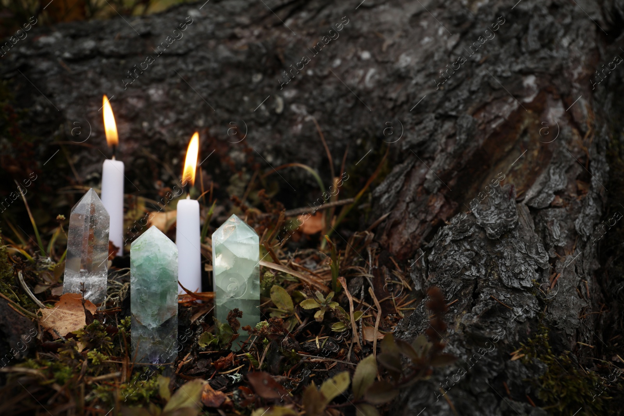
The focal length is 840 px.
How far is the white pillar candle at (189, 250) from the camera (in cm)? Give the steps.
Edge pixels: (187, 198), (189, 290)
Physical size ≈ 5.4 cm
Size in pixels = √((189 - 187)² + (290 - 198)²) = 92 px
Depth = focal length · physical size / size in pixels = 840 · 5.4 / 92 = 49.3 cm
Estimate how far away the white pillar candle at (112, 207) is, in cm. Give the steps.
Edge pixels: (118, 160), (117, 253)
Physical size ≈ 5.7 cm
Size in pixels = √((118 - 117)² + (253 - 160)²) = 93 px
Depth = focal length · physical size / size in pixels = 840 · 5.7 / 93 = 51.5 cm
